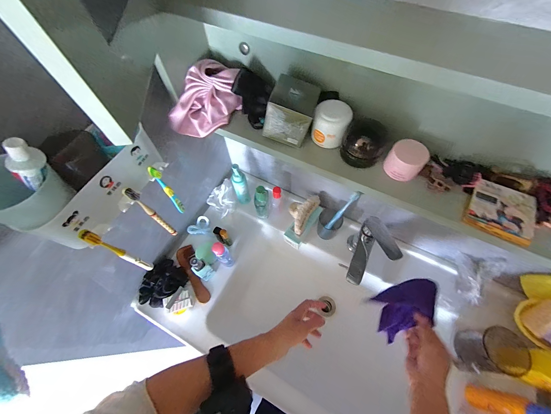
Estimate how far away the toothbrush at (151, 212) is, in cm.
42.8
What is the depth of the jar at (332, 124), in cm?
38.6
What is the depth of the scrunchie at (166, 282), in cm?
62.2
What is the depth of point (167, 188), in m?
0.43
